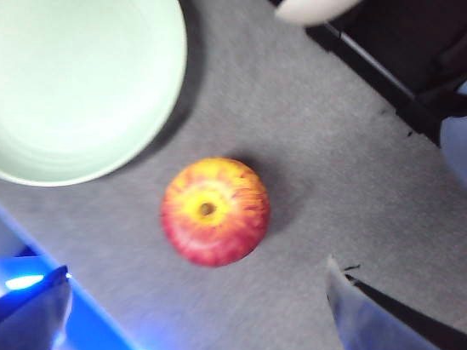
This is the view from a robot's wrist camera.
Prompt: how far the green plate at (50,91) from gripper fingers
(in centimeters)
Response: 24.7

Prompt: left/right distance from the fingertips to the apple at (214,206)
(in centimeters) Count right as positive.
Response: 0.9

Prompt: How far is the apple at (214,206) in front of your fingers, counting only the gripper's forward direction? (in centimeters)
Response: 10.6

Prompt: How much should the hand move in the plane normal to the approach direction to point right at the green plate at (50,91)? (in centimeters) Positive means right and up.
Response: [-12.2, 4.4]

